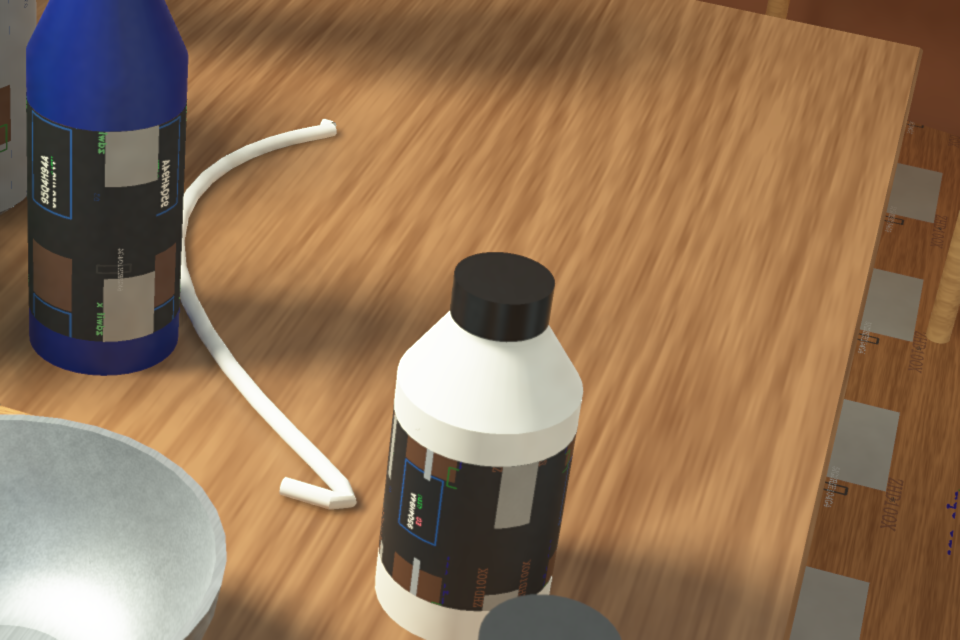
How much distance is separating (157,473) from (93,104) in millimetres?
142

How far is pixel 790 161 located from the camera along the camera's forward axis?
0.934 meters

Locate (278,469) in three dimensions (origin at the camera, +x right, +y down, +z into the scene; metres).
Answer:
(-0.070, 0.052, 0.681)

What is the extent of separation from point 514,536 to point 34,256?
223 millimetres

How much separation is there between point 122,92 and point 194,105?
10.11 inches

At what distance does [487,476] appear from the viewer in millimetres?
578

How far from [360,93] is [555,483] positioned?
39.5 cm

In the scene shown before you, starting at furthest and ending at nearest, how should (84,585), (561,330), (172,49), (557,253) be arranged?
(557,253) > (561,330) > (172,49) > (84,585)

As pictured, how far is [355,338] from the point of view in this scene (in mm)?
758

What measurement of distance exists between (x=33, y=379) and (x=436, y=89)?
31.6 centimetres

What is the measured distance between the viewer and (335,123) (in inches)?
35.58

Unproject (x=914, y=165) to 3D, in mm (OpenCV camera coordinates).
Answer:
(593, -211, 2661)

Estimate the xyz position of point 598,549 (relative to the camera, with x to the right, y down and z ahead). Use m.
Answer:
(0.040, 0.078, 0.663)

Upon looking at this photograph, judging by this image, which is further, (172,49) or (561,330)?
(561,330)

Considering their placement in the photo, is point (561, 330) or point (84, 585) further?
point (561, 330)

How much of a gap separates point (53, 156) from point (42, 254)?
1.66 inches

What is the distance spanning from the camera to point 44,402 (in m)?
0.699

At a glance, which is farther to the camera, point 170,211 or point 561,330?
point 561,330

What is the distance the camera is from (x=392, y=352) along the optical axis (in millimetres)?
753

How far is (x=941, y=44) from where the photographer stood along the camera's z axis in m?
2.712

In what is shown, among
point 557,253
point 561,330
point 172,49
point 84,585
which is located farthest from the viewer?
point 557,253

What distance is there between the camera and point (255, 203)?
841 mm

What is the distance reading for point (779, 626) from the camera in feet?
2.096
